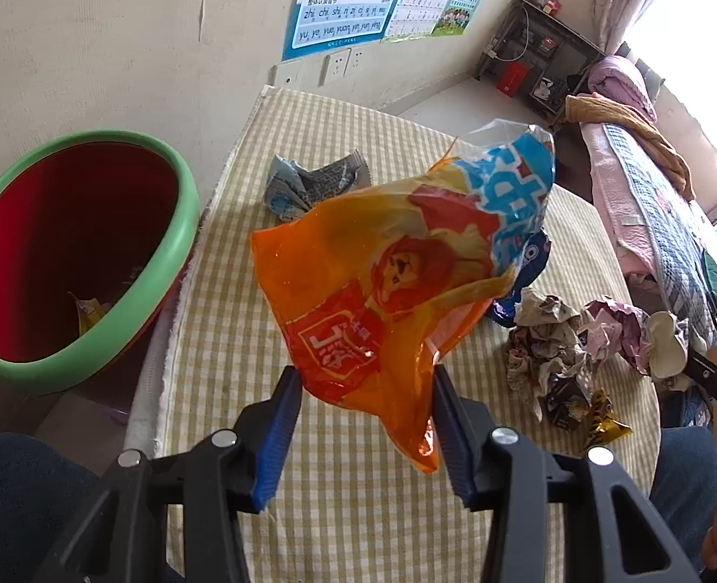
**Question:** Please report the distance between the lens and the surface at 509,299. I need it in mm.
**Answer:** Roughly 267 mm.

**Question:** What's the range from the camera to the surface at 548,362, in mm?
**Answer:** Roughly 221 mm.

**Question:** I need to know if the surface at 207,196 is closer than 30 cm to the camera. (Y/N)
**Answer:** N.

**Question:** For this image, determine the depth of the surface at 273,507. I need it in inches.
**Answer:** Roughly 6.4 in.

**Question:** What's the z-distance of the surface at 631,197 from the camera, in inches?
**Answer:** Roughly 21.6 in.

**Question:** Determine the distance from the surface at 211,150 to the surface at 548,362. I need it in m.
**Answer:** Roughly 0.628 m.

